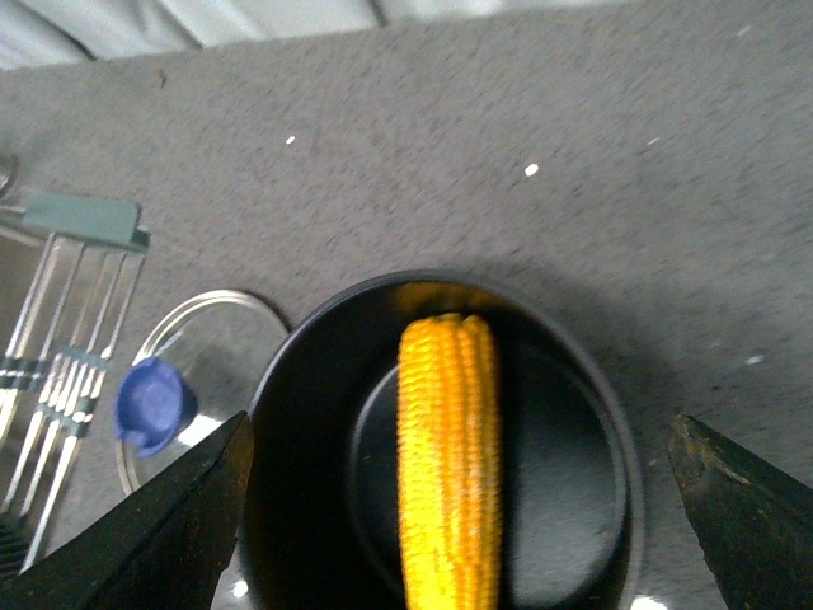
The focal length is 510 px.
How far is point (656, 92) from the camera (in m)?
0.27
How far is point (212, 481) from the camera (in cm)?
8.2
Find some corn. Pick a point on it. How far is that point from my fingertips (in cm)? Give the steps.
Where the fingertips would meet: at (447, 424), depth ≈ 10.0 cm
Corn: at (450, 521), depth ≈ 22.5 cm
Ahead = object depth - fingertip depth = 22.5 - 10.0 = 12.5 cm
Right of the fingertips ≈ 1.1 cm
Down from the fingertips ≈ 7.1 cm
Total distance = √(ahead² + right² + down²) = √(12.5² + 1.1² + 7.1²) = 14.4 cm
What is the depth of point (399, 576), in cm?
26.8
